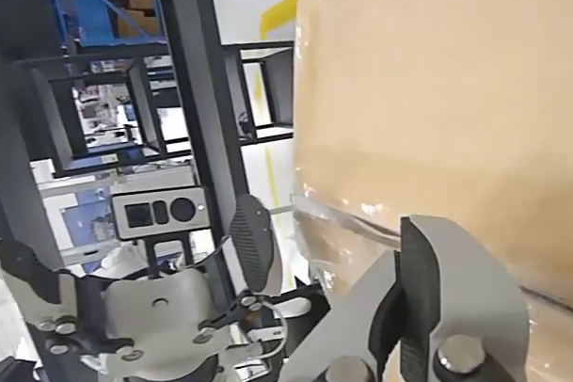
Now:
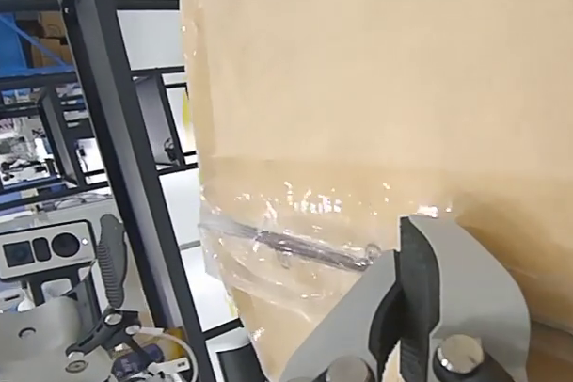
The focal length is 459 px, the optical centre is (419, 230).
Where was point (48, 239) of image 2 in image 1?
[167, 202]
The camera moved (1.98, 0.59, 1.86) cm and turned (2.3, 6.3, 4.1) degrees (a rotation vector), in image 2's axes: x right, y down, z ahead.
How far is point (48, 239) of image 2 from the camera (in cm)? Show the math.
Match in image 1: (167, 202)
Lens distortion: too large to triangulate
Depth by eye: about 31.7 cm
